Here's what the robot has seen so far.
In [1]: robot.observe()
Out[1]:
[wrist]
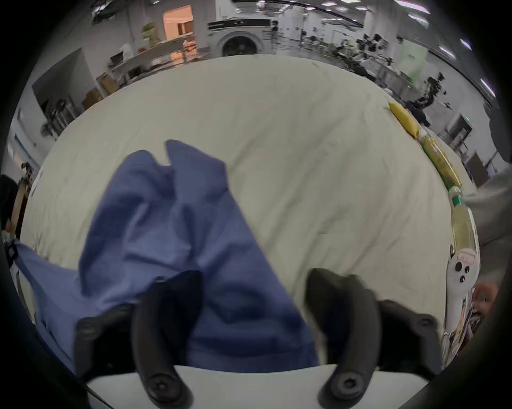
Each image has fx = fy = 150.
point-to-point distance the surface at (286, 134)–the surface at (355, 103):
21 cm
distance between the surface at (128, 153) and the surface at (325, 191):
23 cm
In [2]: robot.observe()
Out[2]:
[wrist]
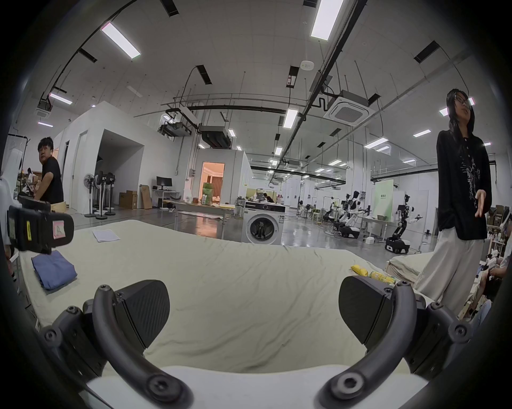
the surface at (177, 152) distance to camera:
624 cm
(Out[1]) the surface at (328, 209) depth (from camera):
11 cm
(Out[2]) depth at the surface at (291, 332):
31 cm
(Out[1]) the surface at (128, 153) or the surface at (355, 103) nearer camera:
the surface at (128, 153)
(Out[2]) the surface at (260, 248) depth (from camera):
102 cm
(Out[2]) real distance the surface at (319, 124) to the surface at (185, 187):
751 cm
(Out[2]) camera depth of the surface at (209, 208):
193 cm
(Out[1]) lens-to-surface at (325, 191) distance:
12 cm
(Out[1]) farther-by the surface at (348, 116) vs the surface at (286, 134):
3 cm
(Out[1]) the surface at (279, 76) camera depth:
23 cm
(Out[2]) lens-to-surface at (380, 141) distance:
379 cm
